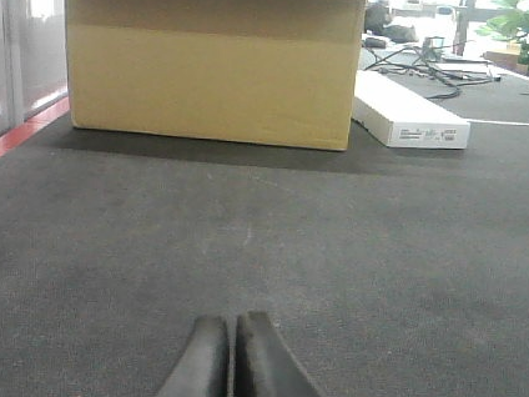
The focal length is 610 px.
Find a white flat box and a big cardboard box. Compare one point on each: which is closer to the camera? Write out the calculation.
White flat box: at (409, 117), depth ~ 103.7 cm
Big cardboard box: at (210, 54), depth ~ 93.9 cm
Compare the depths: 93.9 < 103.7
Answer: big cardboard box
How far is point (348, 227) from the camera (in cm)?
67.7
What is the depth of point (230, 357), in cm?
11.2
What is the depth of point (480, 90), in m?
1.697
